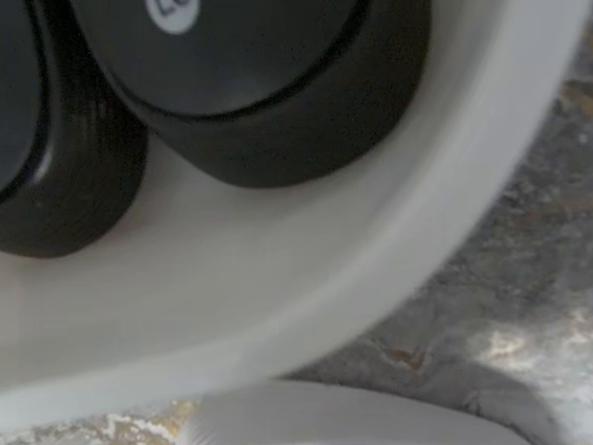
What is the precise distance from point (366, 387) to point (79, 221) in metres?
0.076

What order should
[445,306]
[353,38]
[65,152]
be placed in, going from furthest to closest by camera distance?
[445,306]
[65,152]
[353,38]

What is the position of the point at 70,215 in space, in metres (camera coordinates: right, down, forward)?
(-0.045, -0.001, 0.106)

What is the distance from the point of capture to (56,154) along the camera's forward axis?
0.316 feet

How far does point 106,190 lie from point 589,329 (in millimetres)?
106

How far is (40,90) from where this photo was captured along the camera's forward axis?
0.093 metres

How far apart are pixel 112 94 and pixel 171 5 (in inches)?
1.07

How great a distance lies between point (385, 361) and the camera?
12.6 cm

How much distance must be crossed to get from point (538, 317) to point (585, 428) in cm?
2.8

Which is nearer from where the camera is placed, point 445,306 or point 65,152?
point 65,152

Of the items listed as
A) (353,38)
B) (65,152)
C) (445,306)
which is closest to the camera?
(353,38)

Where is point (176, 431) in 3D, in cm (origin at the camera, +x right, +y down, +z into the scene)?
(-3.5, 5.6, 15.0)

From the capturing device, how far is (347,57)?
3.02 inches

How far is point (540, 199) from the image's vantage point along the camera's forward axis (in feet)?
0.352

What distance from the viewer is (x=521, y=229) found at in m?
0.110

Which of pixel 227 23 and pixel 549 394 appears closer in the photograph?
pixel 227 23

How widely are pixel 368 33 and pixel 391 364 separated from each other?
0.255 feet

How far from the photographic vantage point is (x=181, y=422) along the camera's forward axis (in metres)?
0.149

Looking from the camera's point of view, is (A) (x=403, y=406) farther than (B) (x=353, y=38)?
Yes

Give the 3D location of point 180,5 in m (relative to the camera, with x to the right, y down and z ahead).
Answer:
(-0.017, -0.030, 0.081)

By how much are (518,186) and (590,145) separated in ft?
0.049

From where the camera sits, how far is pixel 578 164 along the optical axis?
104 millimetres

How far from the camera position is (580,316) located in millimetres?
111
